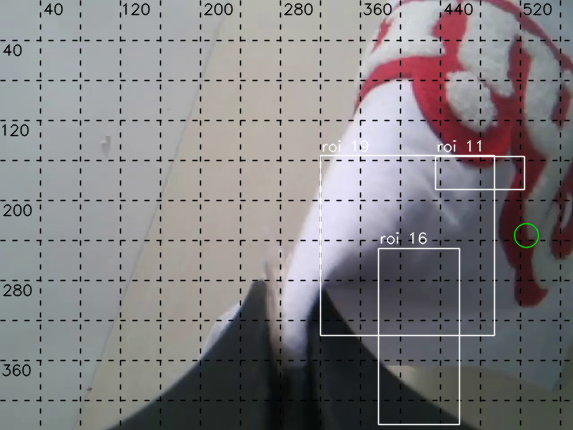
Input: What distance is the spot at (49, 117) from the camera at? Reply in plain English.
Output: 57.4 cm or so.
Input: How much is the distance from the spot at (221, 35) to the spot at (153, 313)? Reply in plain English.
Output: They're about 47.2 cm apart.
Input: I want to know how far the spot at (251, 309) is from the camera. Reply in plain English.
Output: The spot at (251, 309) sits about 9.7 cm away.
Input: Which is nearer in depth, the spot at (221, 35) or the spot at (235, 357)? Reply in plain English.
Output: I'd say the spot at (235, 357).
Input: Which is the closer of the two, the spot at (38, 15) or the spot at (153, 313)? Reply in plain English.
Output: The spot at (38, 15) is nearer the lens.
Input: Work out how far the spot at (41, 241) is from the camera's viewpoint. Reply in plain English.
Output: Roughly 60.5 cm from the viewpoint.
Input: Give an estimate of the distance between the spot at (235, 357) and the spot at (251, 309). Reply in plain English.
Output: 1.9 cm or so.
